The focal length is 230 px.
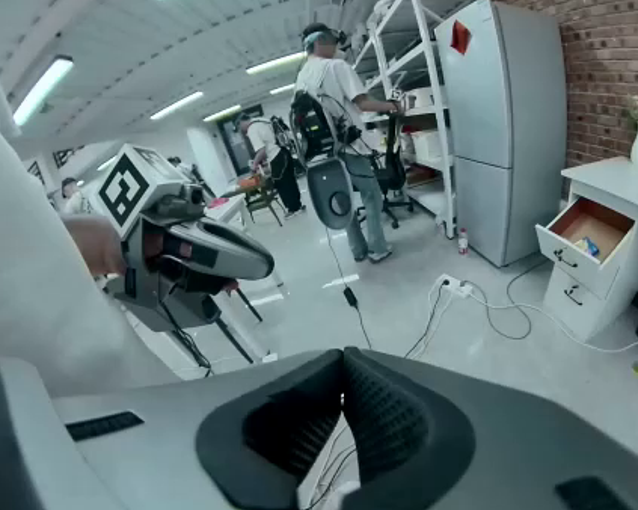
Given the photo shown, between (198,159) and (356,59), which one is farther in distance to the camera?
(198,159)

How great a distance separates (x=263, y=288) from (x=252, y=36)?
158.87 inches

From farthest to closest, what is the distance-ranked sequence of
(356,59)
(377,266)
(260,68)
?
(260,68) → (356,59) → (377,266)

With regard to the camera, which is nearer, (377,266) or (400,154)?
(377,266)

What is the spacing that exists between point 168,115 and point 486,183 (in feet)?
20.96

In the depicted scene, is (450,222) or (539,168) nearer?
(539,168)

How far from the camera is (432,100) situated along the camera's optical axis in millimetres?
1351

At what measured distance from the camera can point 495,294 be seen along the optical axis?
1.20 metres

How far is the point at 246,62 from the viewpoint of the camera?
3657 mm

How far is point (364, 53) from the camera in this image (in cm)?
214.3

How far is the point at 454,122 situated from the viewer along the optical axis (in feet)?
4.07

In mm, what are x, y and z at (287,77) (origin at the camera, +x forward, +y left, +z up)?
(4411, 815, 4106)

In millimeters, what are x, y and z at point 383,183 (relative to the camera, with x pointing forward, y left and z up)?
(2135, -645, 713)

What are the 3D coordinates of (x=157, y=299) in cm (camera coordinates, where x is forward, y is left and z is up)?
(20.2, 15.9, -4.6)

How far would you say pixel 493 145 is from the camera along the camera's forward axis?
989 millimetres

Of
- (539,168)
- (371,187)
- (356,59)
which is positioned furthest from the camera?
(356,59)

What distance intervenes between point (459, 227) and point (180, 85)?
5544mm

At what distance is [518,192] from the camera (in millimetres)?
1031

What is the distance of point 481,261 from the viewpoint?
4.786 feet

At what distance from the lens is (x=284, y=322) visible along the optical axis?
167.6 centimetres

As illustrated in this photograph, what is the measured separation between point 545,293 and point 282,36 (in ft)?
16.60

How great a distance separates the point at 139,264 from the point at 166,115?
6.39 meters

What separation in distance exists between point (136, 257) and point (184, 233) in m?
0.06
